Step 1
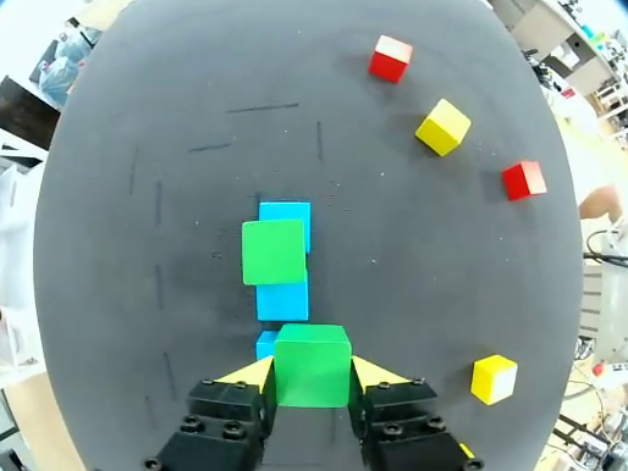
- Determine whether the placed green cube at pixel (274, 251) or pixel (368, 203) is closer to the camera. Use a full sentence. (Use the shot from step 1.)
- Depth-wise, of the placed green cube at pixel (274, 251) and pixel (368, 203), the nearer is the placed green cube at pixel (274, 251).
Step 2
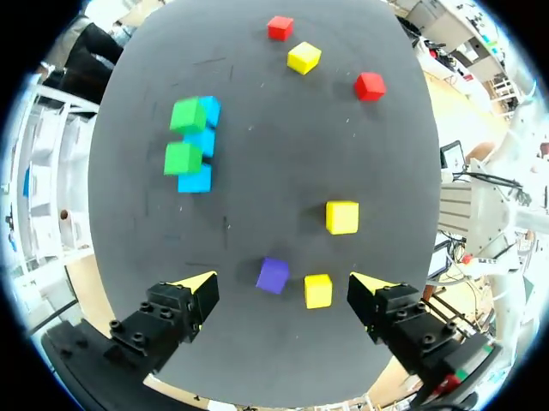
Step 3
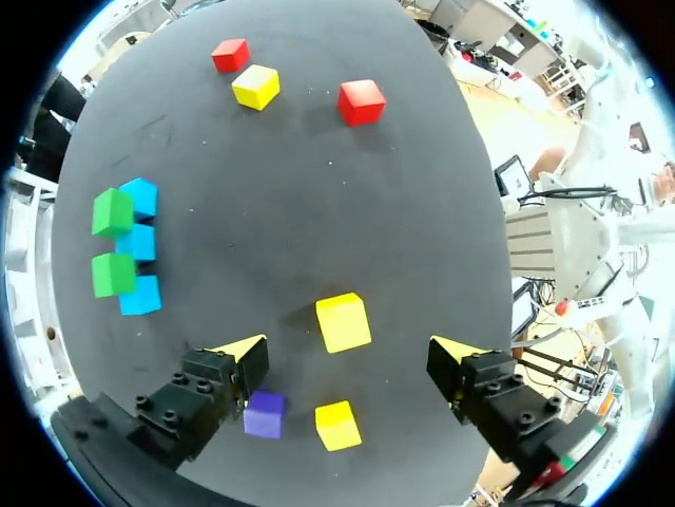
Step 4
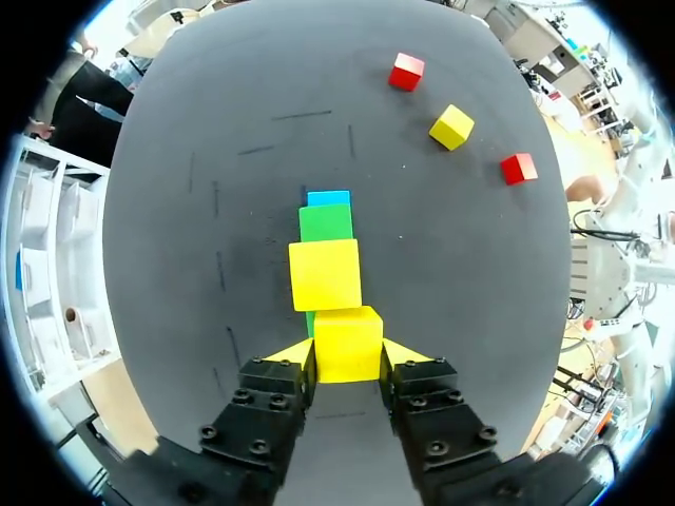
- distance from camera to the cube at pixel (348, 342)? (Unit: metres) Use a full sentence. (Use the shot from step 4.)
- The cube at pixel (348, 342) has a depth from the camera of 0.094 m.
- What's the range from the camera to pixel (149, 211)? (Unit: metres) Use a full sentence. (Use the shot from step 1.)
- Seen from the camera, pixel (149, 211) lies at a depth of 0.181 m.
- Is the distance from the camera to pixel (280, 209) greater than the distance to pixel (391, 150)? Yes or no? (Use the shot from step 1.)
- No.
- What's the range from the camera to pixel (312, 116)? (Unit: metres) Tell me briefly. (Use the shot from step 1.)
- The camera depth at pixel (312, 116) is 0.194 m.
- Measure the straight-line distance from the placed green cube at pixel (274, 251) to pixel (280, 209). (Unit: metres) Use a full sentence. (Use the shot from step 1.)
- The vector from the placed green cube at pixel (274, 251) to pixel (280, 209) has a length of 0.041 m.
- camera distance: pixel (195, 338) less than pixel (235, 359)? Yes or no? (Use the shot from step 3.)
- No.
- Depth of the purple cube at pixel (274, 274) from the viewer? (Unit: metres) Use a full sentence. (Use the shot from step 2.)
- The purple cube at pixel (274, 274) appears at a camera distance of 0.191 m.
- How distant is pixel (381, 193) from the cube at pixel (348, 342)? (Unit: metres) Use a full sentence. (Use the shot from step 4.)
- As the crow flies, the cube at pixel (348, 342) to pixel (381, 193) is 0.135 m.
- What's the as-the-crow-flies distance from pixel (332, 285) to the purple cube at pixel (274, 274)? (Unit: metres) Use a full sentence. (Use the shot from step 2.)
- Measured in 3D, the distance from pixel (332, 285) to the purple cube at pixel (274, 274) is 0.091 m.
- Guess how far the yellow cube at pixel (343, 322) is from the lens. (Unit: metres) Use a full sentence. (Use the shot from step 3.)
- The distance between the lens and the yellow cube at pixel (343, 322) is 0.136 m.
